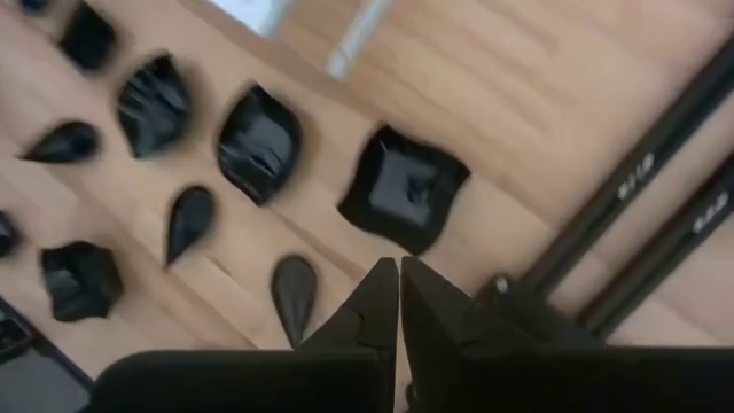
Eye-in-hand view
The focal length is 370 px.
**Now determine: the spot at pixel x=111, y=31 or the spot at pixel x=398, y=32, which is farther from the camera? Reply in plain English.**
It would be the spot at pixel x=111, y=31.

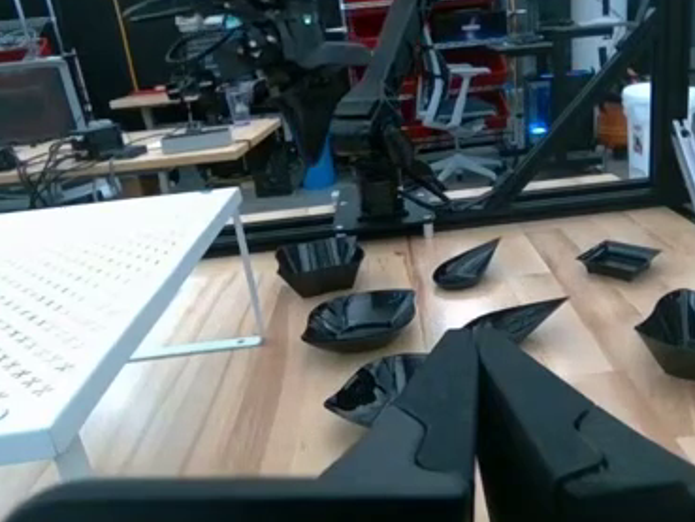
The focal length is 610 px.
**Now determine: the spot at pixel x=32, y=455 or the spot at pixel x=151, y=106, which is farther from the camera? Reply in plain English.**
It would be the spot at pixel x=151, y=106.

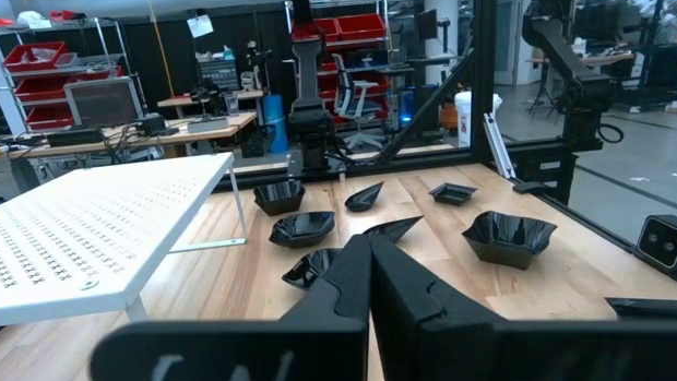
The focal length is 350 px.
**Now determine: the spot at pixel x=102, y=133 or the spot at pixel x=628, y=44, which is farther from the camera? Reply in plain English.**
It would be the spot at pixel x=628, y=44.

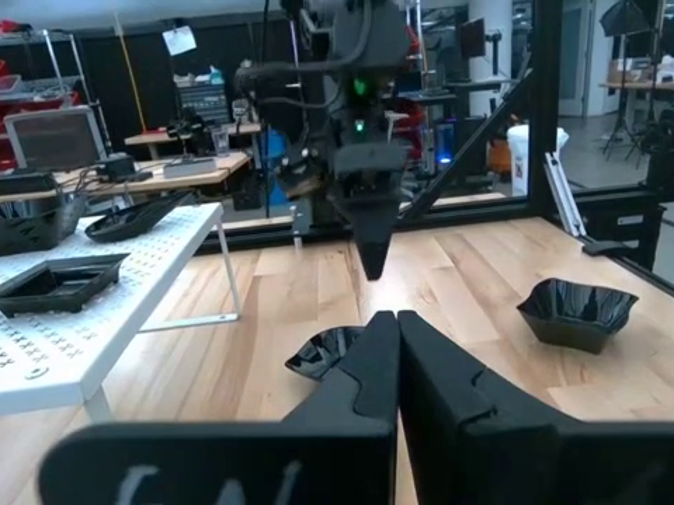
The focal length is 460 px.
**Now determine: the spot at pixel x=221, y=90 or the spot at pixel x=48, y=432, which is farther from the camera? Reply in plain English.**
It would be the spot at pixel x=221, y=90.

